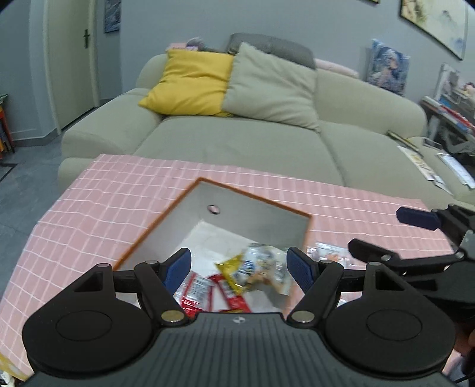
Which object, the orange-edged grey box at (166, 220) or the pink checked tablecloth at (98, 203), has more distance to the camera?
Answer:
pink checked tablecloth
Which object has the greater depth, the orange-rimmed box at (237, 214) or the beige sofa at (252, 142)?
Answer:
beige sofa
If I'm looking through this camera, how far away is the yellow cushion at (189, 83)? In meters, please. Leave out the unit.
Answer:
0.887
